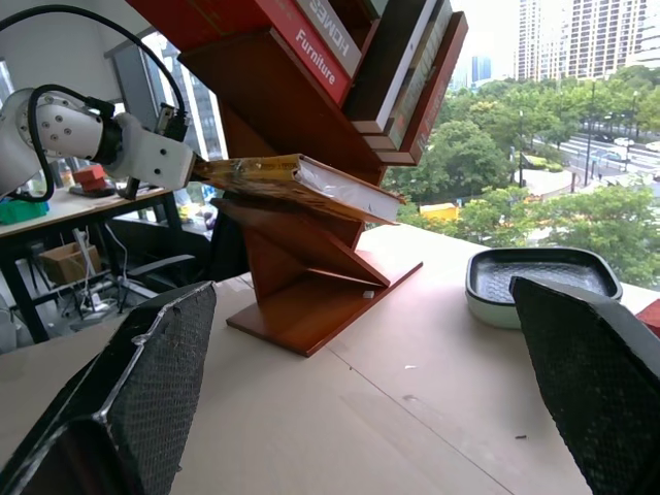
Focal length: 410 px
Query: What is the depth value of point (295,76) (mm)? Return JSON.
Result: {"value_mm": 386}
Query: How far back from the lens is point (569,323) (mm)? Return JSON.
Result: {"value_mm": 77}
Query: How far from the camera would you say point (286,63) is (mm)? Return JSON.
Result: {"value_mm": 371}
